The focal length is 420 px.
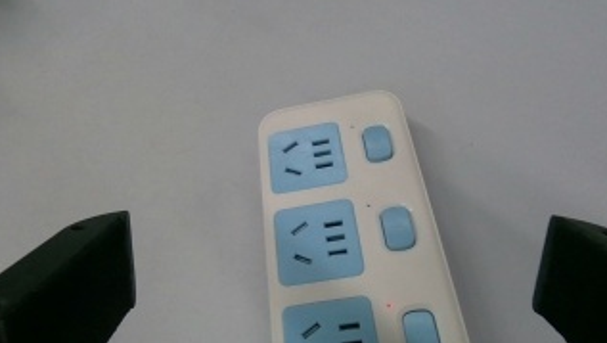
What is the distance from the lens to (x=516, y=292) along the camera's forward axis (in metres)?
0.176

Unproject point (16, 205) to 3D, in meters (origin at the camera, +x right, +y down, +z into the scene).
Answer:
(-0.175, 0.021, 0.246)

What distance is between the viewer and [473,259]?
18.6cm

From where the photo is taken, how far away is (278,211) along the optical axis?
0.181 metres

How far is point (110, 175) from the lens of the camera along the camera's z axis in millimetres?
245

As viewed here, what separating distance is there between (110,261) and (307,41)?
8.97 inches

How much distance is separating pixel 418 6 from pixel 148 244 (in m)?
0.217

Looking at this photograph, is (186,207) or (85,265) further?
(186,207)

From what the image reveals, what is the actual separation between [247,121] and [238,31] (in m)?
0.079

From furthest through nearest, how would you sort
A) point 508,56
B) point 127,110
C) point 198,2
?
point 198,2
point 127,110
point 508,56

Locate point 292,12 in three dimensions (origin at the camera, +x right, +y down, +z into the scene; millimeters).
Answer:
(-8, -108, 288)

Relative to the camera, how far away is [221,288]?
0.198 metres

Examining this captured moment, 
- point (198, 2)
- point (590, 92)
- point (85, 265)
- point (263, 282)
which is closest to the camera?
point (85, 265)

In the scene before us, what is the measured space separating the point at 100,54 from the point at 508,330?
12.12 inches

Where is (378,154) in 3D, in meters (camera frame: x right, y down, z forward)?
(0.033, -0.007, 0.185)

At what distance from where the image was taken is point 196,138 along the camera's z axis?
247 mm

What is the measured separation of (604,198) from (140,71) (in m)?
0.277

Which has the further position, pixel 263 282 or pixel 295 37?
pixel 295 37

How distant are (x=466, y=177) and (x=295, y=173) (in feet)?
0.279

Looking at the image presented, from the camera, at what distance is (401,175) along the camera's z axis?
180mm

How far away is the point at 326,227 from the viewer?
173 millimetres

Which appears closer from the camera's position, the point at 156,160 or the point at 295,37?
the point at 156,160

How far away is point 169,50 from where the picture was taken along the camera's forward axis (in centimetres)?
29.1
